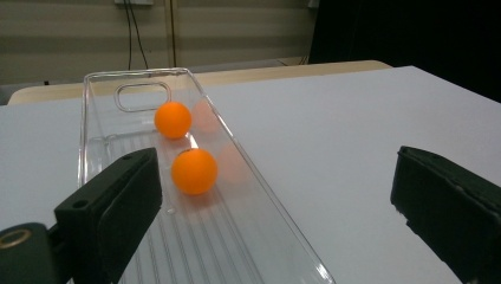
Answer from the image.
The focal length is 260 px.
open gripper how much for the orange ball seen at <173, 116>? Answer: approx. 3.7cm
